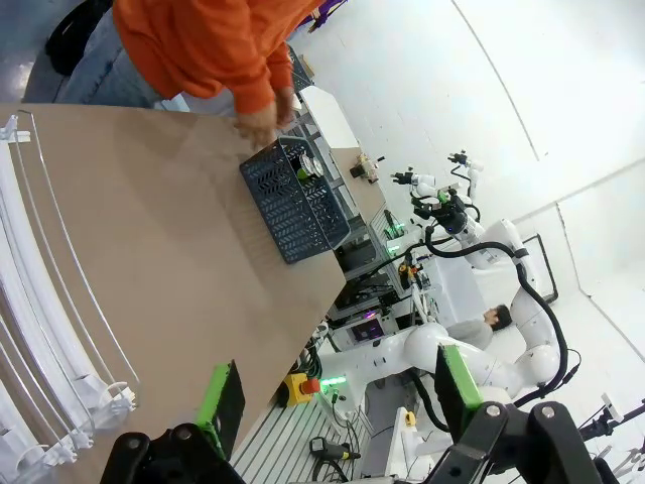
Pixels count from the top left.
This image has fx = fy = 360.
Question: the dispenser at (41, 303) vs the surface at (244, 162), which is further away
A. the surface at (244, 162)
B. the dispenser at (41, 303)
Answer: A

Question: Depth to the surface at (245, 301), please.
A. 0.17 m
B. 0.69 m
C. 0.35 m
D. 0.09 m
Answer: B

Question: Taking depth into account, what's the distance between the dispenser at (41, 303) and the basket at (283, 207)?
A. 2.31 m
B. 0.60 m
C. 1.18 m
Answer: B

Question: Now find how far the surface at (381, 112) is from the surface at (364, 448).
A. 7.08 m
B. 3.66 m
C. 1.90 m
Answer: B

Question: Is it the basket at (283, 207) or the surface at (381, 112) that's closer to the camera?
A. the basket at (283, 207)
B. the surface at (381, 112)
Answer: A

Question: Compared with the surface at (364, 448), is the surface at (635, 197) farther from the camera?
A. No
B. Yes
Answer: B

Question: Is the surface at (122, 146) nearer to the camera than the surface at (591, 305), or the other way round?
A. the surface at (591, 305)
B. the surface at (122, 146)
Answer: B

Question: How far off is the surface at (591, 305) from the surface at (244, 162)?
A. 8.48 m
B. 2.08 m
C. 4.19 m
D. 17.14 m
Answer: C

